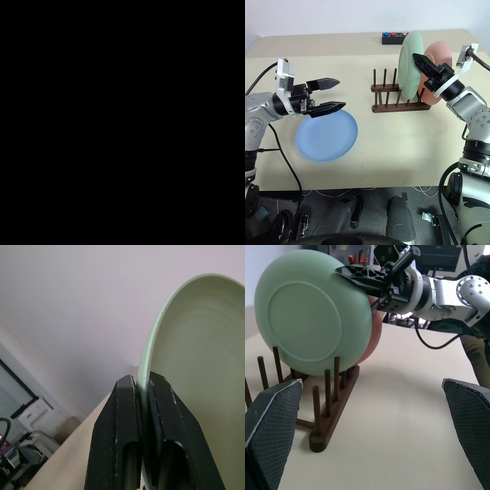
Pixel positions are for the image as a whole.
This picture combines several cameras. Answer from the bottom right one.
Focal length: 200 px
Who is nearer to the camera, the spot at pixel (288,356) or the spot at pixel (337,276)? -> the spot at pixel (337,276)
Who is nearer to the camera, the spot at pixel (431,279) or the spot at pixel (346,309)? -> the spot at pixel (346,309)
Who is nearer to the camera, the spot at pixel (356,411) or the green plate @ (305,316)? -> the green plate @ (305,316)
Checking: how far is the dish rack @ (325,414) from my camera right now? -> 29.3 cm
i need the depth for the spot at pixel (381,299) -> 29.6 cm
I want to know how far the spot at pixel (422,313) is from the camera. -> 33.2 cm
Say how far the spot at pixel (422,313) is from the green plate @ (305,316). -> 18.3 cm
